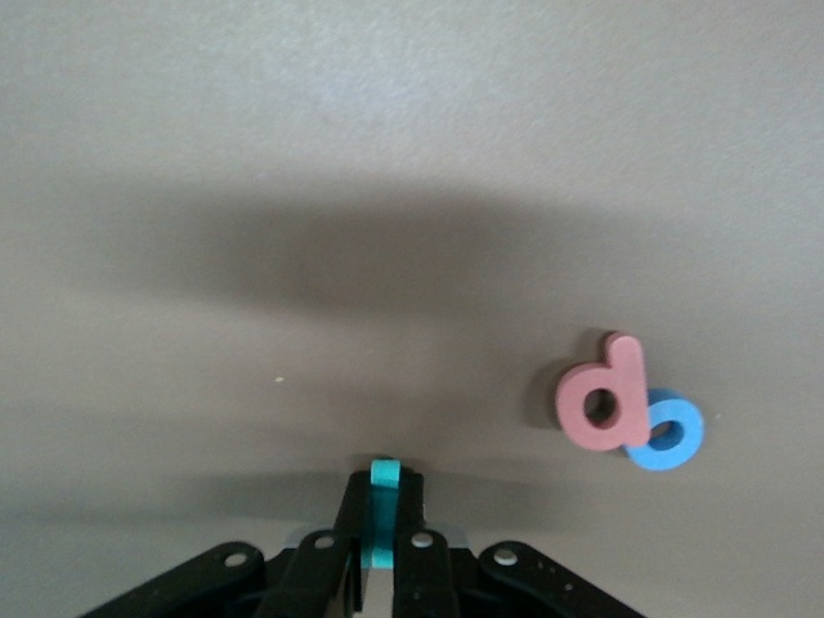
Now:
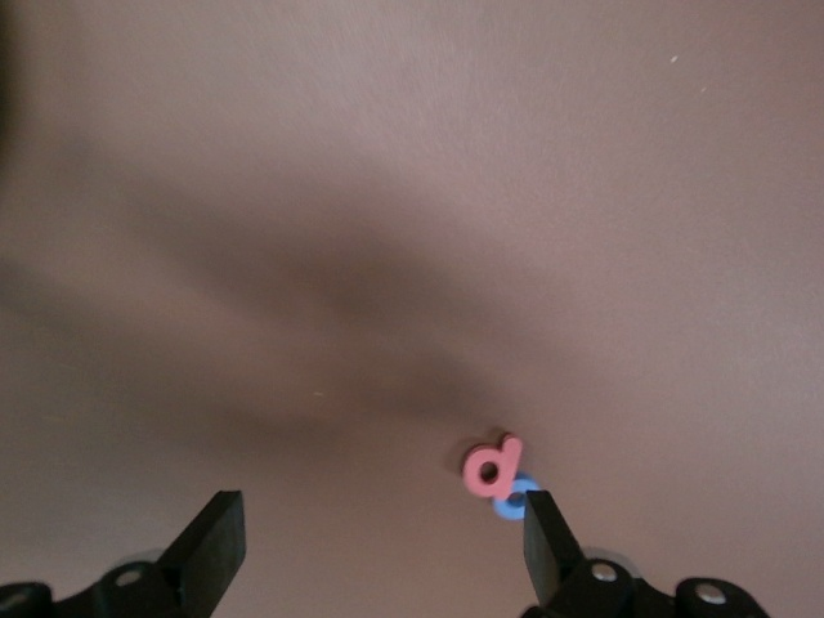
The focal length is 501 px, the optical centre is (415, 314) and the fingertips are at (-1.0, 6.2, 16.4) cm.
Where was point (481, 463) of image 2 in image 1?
[582, 397]
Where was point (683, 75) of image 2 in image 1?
out of view
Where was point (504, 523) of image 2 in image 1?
[659, 480]
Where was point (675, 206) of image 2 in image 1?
out of view
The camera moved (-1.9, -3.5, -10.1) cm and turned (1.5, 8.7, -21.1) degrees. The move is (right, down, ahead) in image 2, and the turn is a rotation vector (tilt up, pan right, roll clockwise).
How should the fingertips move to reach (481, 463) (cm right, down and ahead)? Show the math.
Match in image 1: (582, 397)
Lens distortion: small
Corrected for the turn = (582, 397) rotated by (-1.5, -8.7, 21.1) degrees = (462, 447)
Parallax in x = 462 - 481 = -19 px
Pixels from centre = 462 - 415 = 47 px
Depth = (focal length × move right - pixels from centre × move ahead) / parallax = (501 × (-1.9) - 47 × (-10.1)) / (-19) = (-951.9 - (-474.7)) / (-19) = -477.2 / (-19) = 25.1 cm
Right of the camera = (x - centre x) × depth / focal length = (481 - 415) × 25.1 / 501 = 3.3 cm
Down from the camera = (y - centre y) × depth / focal length = (463 - 314) × 25.1 / 501 = 7.5 cm
Offset = (right, down, depth) - fingertips = (3.3, 7.5, 25.1) - (-1.0, 6.2, 16.4) = (4.3, 1.3, 8.7) cm
Between the fingers? no
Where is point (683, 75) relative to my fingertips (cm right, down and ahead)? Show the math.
Match in image 1: out of view, so can't triangulate
Depth ≈ 20.8 cm
Right of the camera ≈ 11.2 cm
Down from the camera ≈ -10.1 cm
Offset = (right, down, depth) - fingertips = (11.2, -10.1, 20.8) - (-1.0, 6.2, 16.4) = (12.2, -16.3, 4.4) cm
Between the fingers? no
